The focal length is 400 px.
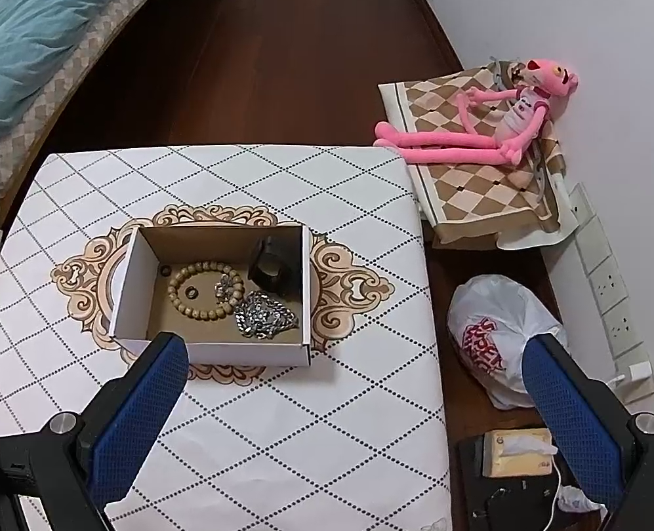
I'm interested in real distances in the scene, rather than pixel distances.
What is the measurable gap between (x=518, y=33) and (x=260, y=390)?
102.2cm

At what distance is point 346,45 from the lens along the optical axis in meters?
1.461

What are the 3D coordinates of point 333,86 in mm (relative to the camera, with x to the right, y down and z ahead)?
(17, -619, 1312)

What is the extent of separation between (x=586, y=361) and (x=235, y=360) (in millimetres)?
696

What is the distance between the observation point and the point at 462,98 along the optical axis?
85.9 cm

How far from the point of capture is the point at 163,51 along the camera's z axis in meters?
1.439

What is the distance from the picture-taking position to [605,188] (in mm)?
613

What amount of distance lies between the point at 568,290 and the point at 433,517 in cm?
63.9

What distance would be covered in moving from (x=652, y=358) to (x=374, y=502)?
0.520 metres

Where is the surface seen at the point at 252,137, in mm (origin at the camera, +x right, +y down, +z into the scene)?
(-232, -385, 1175)

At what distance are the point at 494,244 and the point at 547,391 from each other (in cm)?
78.5

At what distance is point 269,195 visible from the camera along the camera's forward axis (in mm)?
493

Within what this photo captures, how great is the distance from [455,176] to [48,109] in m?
0.878

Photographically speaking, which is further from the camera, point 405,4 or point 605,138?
point 405,4

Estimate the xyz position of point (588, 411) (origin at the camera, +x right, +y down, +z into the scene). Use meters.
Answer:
(0.056, 0.034, 0.072)

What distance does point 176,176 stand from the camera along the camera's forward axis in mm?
507

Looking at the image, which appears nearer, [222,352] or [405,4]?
[222,352]

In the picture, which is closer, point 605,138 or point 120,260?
point 120,260

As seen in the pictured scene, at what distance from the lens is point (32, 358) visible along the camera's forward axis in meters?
0.372

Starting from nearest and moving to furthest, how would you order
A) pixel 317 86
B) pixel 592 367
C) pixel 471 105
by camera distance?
pixel 592 367, pixel 471 105, pixel 317 86

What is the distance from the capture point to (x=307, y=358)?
364mm

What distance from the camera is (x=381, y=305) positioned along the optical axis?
422 millimetres

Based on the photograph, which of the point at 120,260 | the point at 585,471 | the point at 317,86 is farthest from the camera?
the point at 317,86
